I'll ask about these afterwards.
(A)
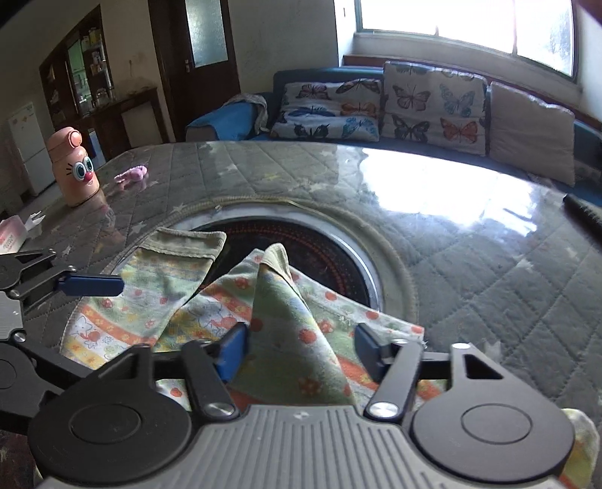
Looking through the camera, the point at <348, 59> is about 158.2 cm away.
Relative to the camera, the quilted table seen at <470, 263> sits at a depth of 21.9 cm.
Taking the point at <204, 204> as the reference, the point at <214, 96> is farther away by 179.4 cm.
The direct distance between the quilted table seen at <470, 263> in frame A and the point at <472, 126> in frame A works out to 142.5 cm.
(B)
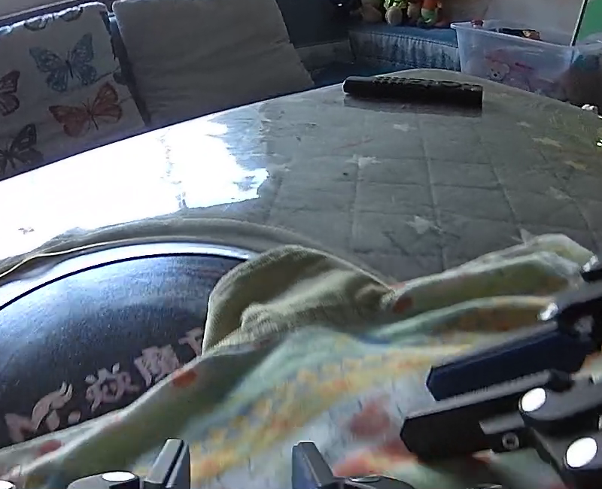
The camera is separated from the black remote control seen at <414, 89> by 62.5 cm.
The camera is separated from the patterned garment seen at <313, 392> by 19.6 cm.
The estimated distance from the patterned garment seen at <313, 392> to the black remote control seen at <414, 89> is 50.5 cm.
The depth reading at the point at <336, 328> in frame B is 23.7 cm.
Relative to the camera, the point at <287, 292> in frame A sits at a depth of 15.6 cm.
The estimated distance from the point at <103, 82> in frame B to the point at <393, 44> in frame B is 104.7 cm.
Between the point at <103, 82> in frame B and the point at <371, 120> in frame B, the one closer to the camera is the point at <371, 120> in frame B.
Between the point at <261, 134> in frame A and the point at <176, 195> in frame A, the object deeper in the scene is the point at <261, 134> in frame A.
